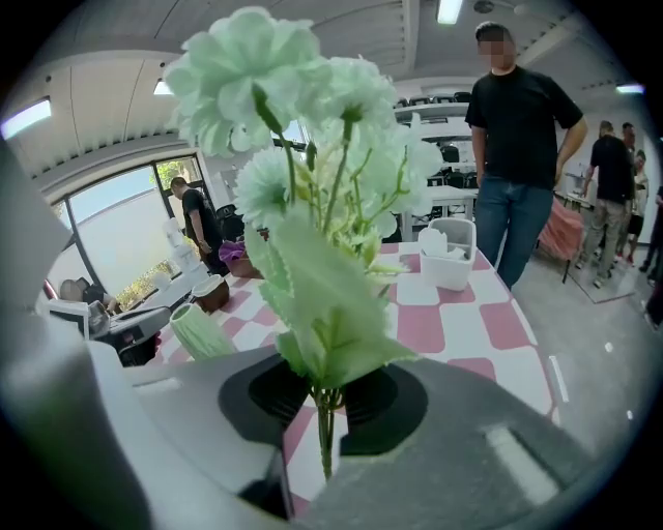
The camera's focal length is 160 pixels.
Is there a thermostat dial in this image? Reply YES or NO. NO
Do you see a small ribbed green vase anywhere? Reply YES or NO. YES
